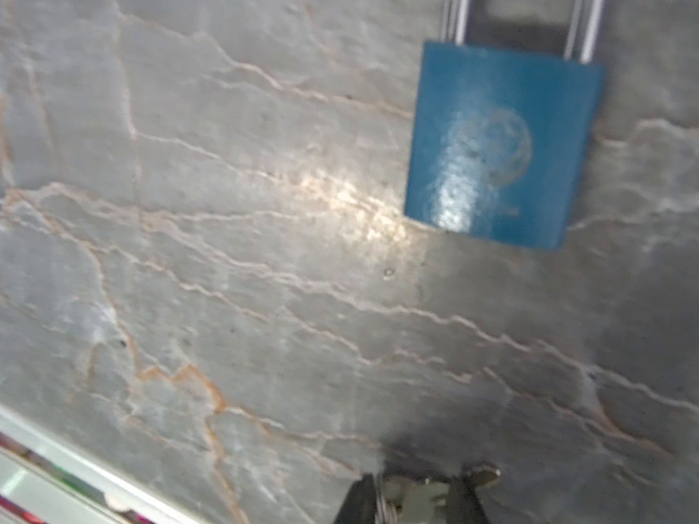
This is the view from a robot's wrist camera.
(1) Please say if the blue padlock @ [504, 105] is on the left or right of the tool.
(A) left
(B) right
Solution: B
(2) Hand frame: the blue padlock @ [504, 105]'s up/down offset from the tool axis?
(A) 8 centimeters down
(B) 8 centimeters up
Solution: B
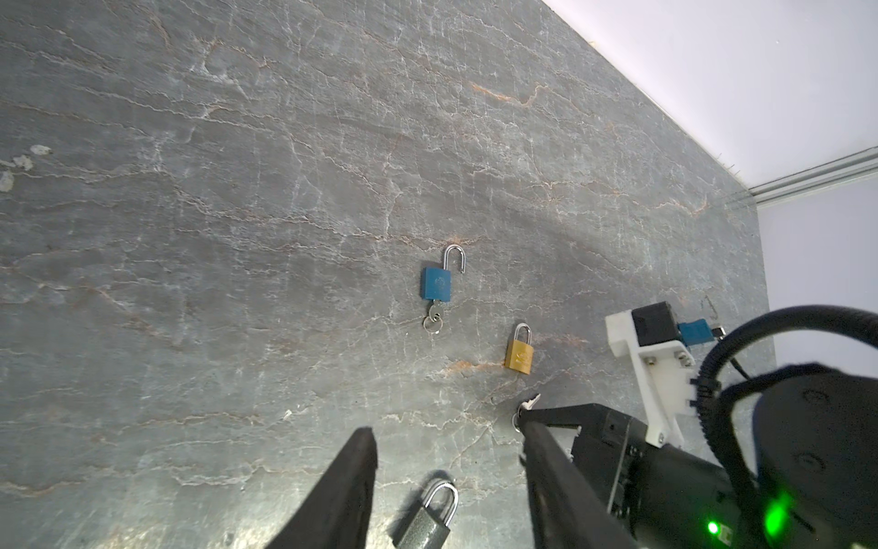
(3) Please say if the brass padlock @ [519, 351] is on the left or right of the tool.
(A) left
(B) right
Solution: B
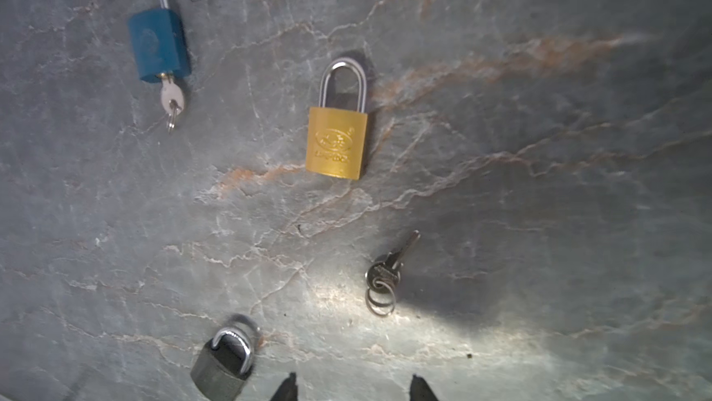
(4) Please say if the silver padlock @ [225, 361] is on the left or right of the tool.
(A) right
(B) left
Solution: B
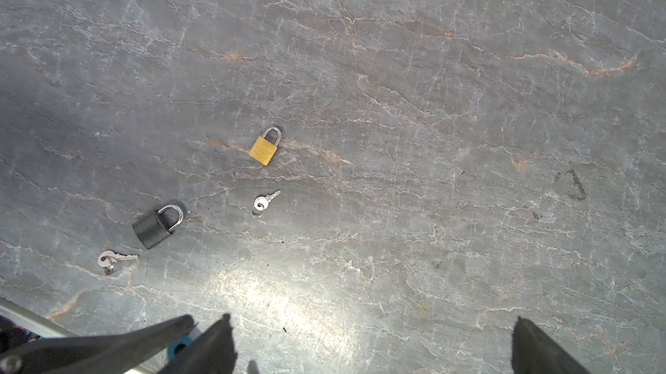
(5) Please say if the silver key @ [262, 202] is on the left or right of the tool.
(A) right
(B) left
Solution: B
